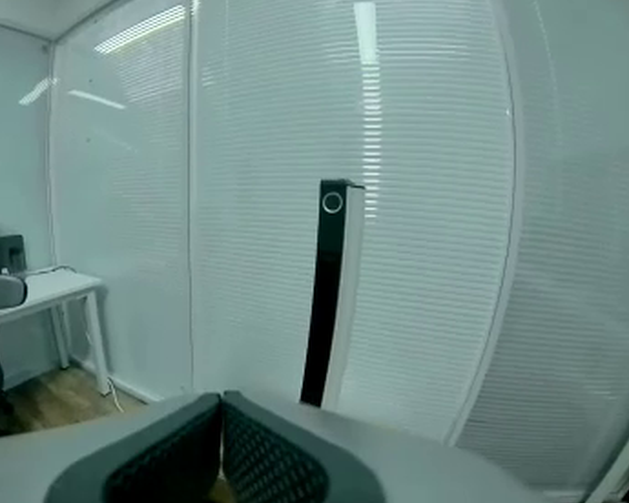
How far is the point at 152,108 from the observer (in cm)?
100.3

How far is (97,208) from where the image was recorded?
3.780 feet

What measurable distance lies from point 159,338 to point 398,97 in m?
1.44

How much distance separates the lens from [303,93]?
91.0cm

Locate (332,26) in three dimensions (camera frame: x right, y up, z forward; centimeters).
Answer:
(11.6, 78.8, 85.4)

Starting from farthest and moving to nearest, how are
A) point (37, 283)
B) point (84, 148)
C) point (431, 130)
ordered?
point (84, 148) → point (37, 283) → point (431, 130)

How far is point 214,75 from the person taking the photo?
0.94m

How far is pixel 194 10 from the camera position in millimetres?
904

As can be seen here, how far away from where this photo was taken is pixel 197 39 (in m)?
0.93

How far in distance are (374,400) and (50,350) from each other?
2063mm

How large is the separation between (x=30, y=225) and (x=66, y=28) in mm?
1360

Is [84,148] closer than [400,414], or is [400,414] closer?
[400,414]

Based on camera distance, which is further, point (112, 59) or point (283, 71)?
point (112, 59)

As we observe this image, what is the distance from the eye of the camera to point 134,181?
3.541 ft

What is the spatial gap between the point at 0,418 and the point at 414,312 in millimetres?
2130

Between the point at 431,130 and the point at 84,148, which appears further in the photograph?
the point at 84,148

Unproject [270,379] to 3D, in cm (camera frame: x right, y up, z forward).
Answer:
(-16.1, -54.2, 109.2)

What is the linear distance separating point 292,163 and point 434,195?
477 mm

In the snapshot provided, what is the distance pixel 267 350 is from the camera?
1.07 metres

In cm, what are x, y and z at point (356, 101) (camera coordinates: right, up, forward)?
(16.0, 49.4, 88.7)

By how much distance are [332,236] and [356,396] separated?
0.71 m

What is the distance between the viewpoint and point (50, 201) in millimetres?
1231

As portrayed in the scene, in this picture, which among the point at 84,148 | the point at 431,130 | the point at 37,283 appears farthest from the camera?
the point at 84,148
